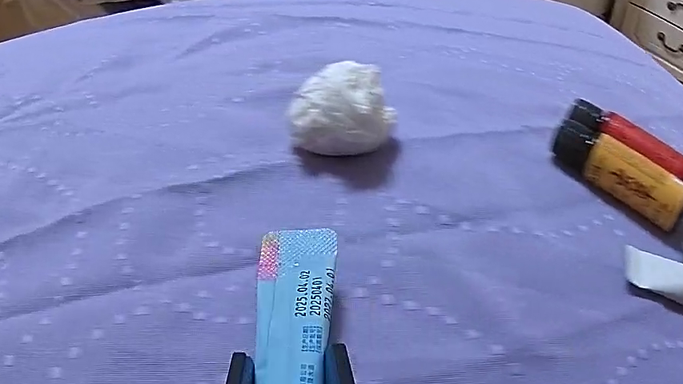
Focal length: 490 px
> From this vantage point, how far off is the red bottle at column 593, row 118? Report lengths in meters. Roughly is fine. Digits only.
0.20
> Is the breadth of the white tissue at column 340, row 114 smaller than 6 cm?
Yes
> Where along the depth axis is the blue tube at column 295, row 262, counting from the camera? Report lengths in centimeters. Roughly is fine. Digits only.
14
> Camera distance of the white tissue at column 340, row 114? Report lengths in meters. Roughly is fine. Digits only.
0.18
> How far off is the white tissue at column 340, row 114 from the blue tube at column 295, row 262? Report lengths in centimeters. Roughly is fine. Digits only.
7
